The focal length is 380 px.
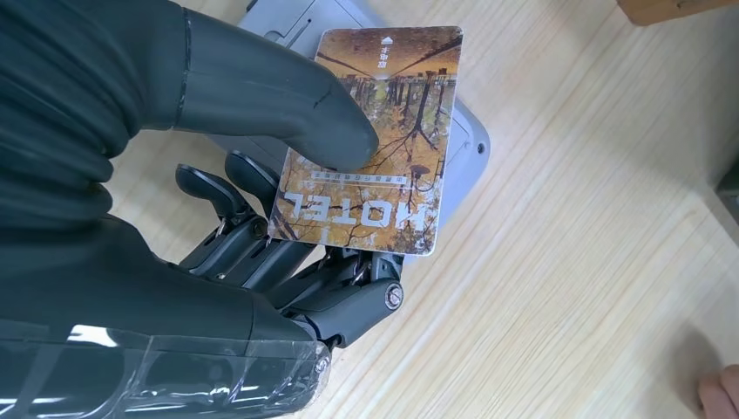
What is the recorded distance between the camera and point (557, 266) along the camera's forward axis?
0.797ft

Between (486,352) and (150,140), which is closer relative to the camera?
(150,140)

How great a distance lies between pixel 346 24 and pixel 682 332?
32.4 cm

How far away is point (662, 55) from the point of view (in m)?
0.224

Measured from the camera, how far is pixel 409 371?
0.766 ft

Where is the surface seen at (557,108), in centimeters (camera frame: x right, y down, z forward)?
(11.2, -6.2, 22.0)

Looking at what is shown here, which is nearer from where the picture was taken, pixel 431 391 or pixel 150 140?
pixel 150 140

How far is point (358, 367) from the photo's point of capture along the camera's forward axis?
0.737 ft

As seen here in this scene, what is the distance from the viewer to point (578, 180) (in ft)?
0.765

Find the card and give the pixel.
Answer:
(410, 132)

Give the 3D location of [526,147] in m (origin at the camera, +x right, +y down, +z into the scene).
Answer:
(0.095, -0.040, 0.223)

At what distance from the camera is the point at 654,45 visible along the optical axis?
222 mm

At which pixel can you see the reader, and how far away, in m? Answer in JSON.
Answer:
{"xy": [469, 147], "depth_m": 0.193}

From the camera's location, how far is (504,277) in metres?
0.236

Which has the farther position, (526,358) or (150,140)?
(526,358)

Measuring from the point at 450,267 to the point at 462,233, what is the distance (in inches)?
0.86

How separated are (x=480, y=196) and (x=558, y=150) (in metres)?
0.056

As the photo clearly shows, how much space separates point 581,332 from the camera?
0.851 ft

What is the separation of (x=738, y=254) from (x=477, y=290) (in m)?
0.207
